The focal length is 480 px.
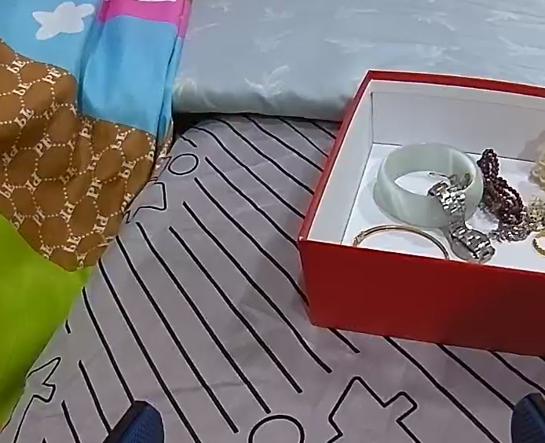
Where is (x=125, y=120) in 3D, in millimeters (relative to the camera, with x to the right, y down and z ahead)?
(-133, -91, 415)

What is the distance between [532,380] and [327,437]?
10.8 centimetres

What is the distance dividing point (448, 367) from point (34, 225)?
12.97 inches

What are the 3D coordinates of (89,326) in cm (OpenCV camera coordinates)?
(-11.2, 6.1, 27.5)

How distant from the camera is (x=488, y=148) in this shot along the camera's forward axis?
1.048 feet

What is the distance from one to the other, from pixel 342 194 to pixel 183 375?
0.461ft

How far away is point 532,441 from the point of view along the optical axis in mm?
87

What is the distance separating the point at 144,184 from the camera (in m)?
0.41

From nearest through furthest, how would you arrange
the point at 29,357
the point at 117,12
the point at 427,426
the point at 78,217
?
the point at 427,426
the point at 29,357
the point at 78,217
the point at 117,12

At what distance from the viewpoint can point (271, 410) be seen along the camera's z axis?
0.734 ft

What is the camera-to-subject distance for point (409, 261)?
20.1 centimetres

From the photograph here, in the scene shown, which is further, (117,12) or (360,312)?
(117,12)

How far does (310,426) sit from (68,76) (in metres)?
0.34

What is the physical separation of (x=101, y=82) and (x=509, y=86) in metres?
0.35

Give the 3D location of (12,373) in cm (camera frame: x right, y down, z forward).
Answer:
(-17.6, 9.5, 27.8)

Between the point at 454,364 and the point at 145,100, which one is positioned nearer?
the point at 454,364

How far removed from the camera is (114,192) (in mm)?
415

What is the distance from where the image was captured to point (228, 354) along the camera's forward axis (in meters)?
0.25

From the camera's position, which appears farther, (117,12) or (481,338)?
(117,12)

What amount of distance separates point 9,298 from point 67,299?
0.05 meters

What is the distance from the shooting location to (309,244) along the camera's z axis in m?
0.22

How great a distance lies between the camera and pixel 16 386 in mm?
277

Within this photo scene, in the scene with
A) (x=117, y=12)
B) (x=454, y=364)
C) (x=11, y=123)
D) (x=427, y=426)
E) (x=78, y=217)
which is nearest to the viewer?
(x=427, y=426)
